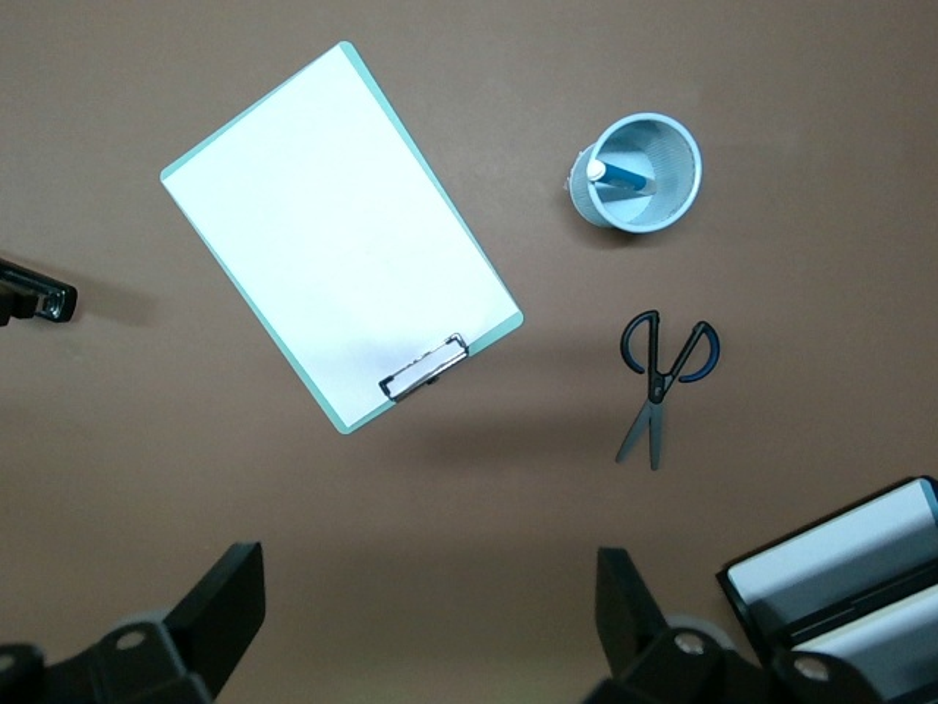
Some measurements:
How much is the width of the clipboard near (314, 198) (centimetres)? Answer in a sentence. The real width of the clipboard near (314, 198) is roughly 22.1 cm.
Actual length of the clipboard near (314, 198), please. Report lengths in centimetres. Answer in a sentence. The actual length of the clipboard near (314, 198) is close to 31.0 cm.
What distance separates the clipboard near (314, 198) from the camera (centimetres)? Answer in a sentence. Relative to the camera, the clipboard near (314, 198) sits at a depth of 54.0 cm.
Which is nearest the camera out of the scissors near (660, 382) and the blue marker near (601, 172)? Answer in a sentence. Checking the scissors near (660, 382) against the blue marker near (601, 172), the one with less depth is the blue marker.
